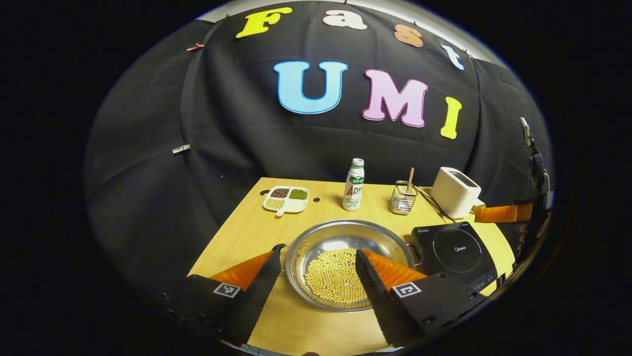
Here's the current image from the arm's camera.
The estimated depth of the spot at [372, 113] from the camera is 65.8cm.
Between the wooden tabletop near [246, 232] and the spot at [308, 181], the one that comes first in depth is the wooden tabletop near [246, 232].
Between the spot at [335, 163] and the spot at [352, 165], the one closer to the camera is the spot at [352, 165].
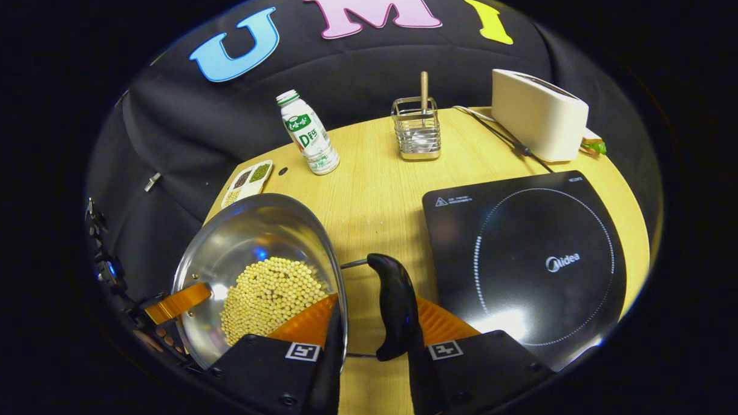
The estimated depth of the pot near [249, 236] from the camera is 22.1cm.
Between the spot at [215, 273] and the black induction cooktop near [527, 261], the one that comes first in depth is the black induction cooktop near [527, 261].
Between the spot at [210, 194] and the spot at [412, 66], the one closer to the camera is the spot at [412, 66].
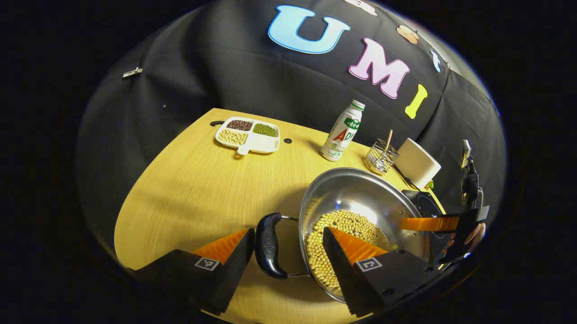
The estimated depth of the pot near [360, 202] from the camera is 26.3cm.
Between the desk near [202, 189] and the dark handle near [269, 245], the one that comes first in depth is the dark handle.
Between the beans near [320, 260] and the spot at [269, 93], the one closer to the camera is the beans near [320, 260].
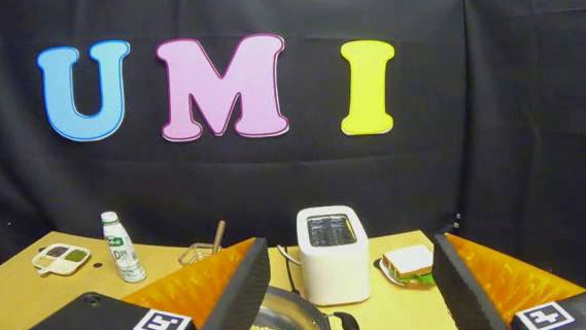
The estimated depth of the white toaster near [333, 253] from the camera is 57.0cm.
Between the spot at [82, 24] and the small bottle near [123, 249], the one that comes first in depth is the small bottle near [123, 249].
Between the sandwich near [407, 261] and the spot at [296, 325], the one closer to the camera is the spot at [296, 325].
